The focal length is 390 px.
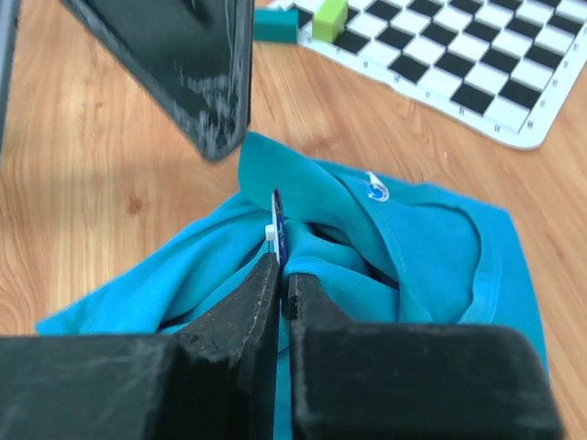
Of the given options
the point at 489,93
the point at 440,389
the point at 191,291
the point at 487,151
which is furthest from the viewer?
the point at 489,93

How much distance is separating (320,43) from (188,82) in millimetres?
373

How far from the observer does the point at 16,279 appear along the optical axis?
301 millimetres

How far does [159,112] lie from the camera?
386mm

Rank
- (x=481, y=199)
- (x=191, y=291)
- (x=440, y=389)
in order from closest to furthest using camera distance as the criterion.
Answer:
(x=440, y=389) < (x=191, y=291) < (x=481, y=199)

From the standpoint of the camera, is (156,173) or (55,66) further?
(55,66)

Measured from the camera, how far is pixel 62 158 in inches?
14.10

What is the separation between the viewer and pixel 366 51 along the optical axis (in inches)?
16.85

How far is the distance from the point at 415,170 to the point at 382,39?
0.597 ft

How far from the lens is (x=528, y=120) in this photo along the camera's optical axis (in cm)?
37.9

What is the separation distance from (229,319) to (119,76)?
1.318ft

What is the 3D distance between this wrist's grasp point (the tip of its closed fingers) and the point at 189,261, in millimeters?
100

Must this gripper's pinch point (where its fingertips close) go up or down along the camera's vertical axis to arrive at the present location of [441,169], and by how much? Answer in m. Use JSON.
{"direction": "up", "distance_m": 0.063}

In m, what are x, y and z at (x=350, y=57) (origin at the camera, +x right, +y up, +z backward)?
(0.063, 0.177, -0.424)

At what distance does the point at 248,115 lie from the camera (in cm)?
11.1

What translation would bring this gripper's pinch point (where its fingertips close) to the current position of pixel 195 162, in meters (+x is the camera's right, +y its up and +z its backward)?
(-0.085, 0.069, -0.205)

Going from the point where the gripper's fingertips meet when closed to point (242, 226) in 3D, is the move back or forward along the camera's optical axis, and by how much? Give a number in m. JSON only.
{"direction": "forward", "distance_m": 0.090}

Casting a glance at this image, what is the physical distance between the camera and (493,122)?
0.378 m

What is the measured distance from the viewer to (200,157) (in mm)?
358

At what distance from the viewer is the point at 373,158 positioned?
0.358m

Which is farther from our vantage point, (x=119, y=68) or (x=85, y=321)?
(x=119, y=68)

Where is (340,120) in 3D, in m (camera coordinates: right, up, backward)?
(0.046, 0.097, -0.380)

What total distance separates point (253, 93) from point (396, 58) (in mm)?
162

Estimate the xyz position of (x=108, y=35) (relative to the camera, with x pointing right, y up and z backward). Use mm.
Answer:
(-45, 45, -96)

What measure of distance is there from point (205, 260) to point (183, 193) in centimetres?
12.2

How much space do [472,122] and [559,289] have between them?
0.566 feet

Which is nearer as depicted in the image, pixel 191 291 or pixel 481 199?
pixel 191 291
